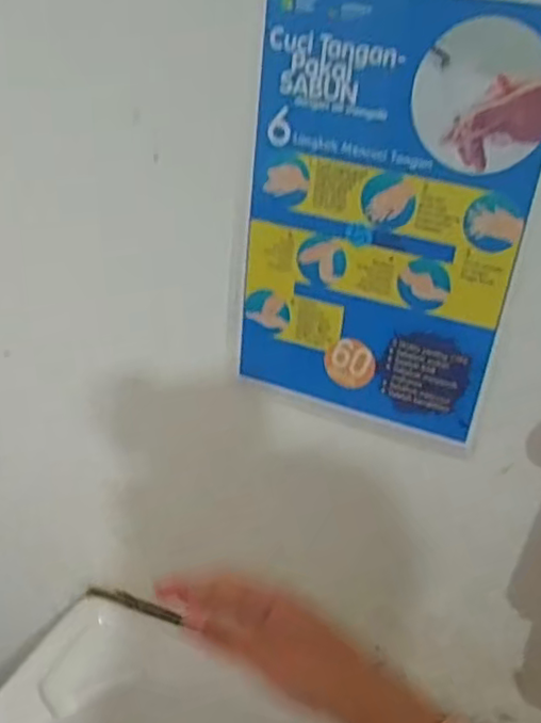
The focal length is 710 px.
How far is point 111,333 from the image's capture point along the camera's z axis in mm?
618

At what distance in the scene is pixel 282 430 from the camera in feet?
1.930

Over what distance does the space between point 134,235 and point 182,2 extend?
0.689 ft

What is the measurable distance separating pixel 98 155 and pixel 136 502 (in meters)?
0.320

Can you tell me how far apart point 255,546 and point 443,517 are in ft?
0.600

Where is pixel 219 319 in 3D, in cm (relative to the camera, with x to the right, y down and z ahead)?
(-4.0, -3.3, 56.2)

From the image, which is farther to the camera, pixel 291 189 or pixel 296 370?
pixel 296 370

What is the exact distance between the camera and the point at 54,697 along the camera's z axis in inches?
25.77

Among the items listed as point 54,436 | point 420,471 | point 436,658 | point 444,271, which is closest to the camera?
point 444,271

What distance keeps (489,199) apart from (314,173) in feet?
0.388

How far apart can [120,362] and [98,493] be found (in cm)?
16.0

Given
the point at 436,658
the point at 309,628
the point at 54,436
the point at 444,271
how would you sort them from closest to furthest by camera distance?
the point at 309,628
the point at 444,271
the point at 436,658
the point at 54,436

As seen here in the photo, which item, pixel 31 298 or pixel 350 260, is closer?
pixel 350 260

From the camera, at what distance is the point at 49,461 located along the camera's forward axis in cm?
71.4

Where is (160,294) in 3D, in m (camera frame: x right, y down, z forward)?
(-0.089, -0.054, 0.583)

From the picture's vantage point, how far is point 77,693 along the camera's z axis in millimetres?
661

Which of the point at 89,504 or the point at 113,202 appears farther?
the point at 89,504

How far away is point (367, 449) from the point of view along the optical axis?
0.564m

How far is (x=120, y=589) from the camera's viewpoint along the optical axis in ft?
2.420

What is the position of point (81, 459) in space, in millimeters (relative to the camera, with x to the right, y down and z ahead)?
(-186, 96, 697)

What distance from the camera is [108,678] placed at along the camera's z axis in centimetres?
67.7

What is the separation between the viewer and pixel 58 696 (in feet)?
2.149

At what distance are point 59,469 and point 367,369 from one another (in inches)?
13.99
